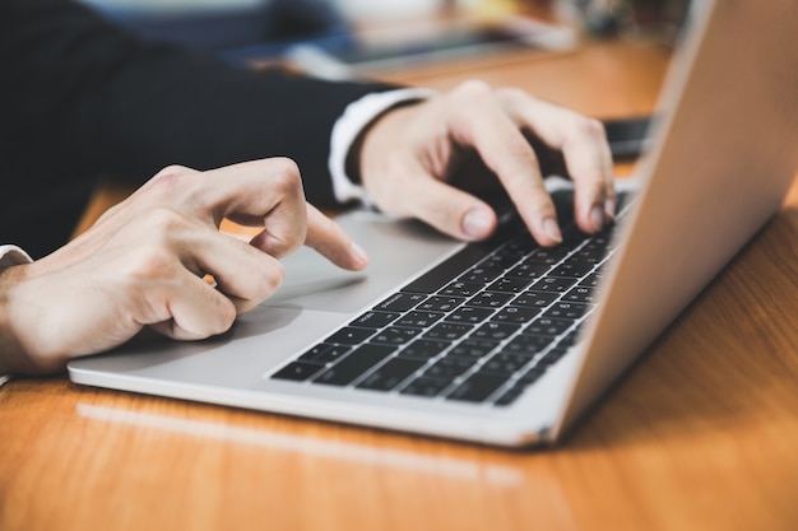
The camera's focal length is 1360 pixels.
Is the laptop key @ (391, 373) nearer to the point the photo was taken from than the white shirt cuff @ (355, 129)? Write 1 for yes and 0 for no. 1
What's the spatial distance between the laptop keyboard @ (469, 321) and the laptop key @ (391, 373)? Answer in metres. 0.067 m
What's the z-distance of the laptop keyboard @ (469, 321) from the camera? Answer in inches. 27.0 in
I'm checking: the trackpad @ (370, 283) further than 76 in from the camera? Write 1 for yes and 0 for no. 0
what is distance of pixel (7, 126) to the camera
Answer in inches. 45.0 in
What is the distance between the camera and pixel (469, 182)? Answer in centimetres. 90.1 cm
